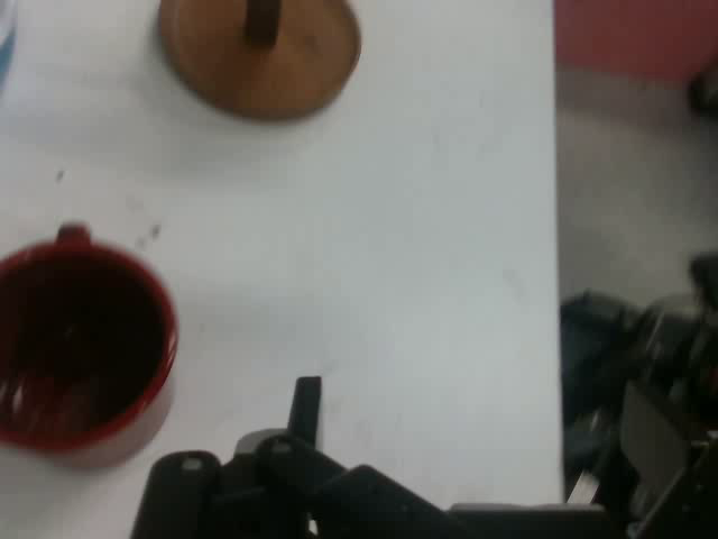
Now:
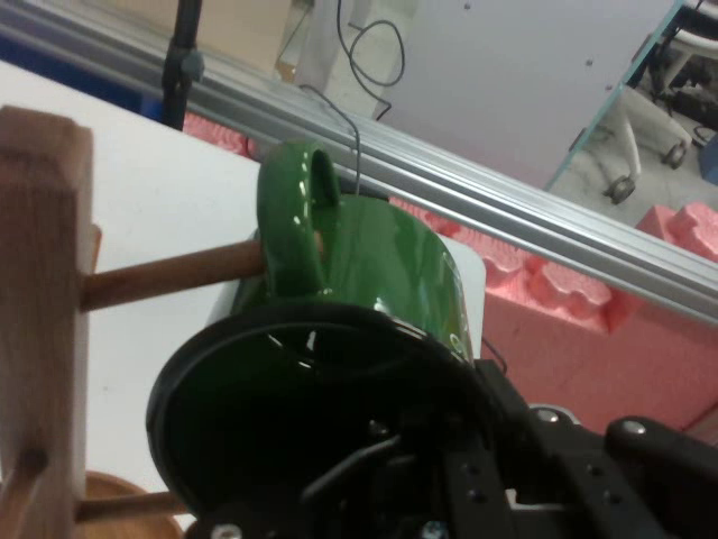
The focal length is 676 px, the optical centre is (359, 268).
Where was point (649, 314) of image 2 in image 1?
out of view
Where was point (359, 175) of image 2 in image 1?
out of view
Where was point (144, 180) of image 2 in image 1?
out of view
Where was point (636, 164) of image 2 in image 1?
out of view
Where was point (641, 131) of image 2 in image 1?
out of view
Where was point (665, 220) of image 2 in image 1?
out of view
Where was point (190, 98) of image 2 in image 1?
out of view
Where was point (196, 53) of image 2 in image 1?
out of view
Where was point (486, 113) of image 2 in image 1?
out of view
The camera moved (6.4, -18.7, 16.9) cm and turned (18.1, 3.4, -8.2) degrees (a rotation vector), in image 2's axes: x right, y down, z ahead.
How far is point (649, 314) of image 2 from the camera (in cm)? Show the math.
Match in image 1: out of view, so can't triangulate
Estimated depth ≈ 101.5 cm
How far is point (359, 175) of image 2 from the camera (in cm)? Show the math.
Match in image 1: out of view, so can't triangulate
Estimated depth ≈ 83.7 cm
